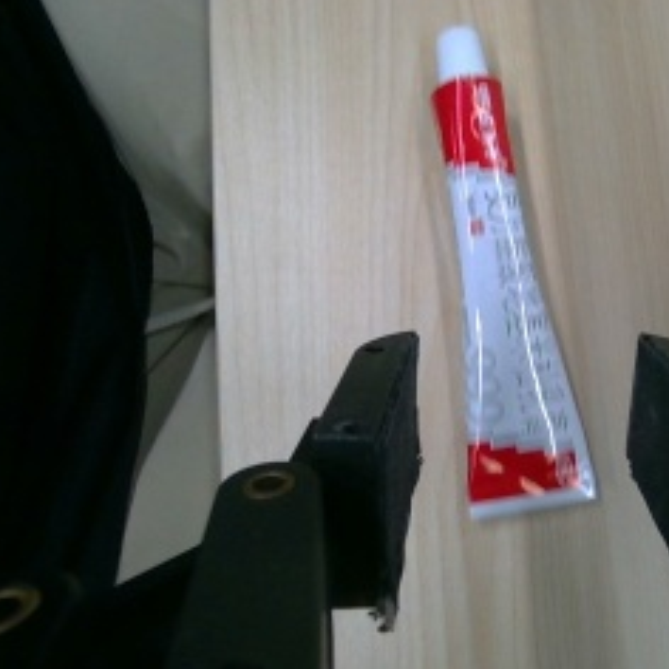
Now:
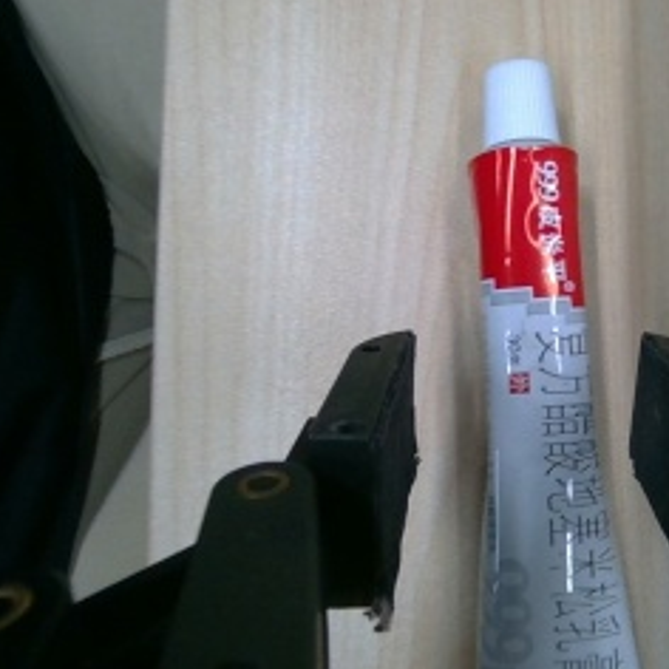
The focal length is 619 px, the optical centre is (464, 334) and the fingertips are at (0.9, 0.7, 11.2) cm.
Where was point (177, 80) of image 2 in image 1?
[221, 73]
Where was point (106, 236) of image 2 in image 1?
[148, 231]
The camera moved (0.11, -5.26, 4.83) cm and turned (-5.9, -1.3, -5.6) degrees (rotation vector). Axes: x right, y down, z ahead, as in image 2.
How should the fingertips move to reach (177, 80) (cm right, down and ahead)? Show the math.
Same point in image 1: (221, 73)
Lens distortion: small
Without the rotation = (221, 73) rotated by (5.9, 1.3, 5.6) degrees = (256, -26)
Disparity in y = -26 − 80 = -106 px
Pixels from centre = -26 − 334 = -360 px
Depth = (focal length × move down − pixels from centre × move ahead) ÷ disparity = (619 × (-5.26) − (-360) × 4.83) ÷ (-106) = (-3255.94 − (-1738.8)) ÷ (-106) = -1517.14 ÷ (-106) = 14.3 cm
Right of the camera = (x − centre x) × depth ÷ focal length = (177 − 464) × 14.3 ÷ 619 = -6.6 cm
Down from the camera = (y − centre y) × depth ÷ focal length = (80 − 334) × 14.3 ÷ 619 = -5.9 cm
Offset = (right, down, depth) − fingertips = (-6.6, -5.9, 14.3) − (0.9, 0.7, 11.2) = (-7.5, -6.6, 3.1) cm
Is that point where the fingertips would close? no
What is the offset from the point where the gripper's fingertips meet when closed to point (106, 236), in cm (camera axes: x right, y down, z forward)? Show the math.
Same point in image 1: (148, 231)
Lens distortion: small
Without the rotation = (148, 231) rotated by (5.9, 1.3, 5.6) degrees = (173, 135)
Disparity in y = 135 − 236 = -101 px
Pixels from centre = 135 − 334 = -199 px
Depth = (focal length × move down − pixels from centre × move ahead) ÷ disparity = (619 × (-5.26) − (-199) × 4.83) ÷ (-101) = (-3255.94 − (-961.17)) ÷ (-101) = -2294.77 ÷ (-101) = 22.7 cm
Right of the camera = (x − centre x) × depth ÷ focal length = (106 − 464) × 22.7 ÷ 619 = -13.1 cm
Down from the camera = (y − centre y) × depth ÷ focal length = (236 − 334) × 22.7 ÷ 619 = -3.6 cm
Offset = (right, down, depth) − fingertips = (-13.1, -3.6, 22.7) − (0.9, 0.7, 11.2) = (-14.0, -4.3, 11.5) cm
Is that point where the fingertips would close? no
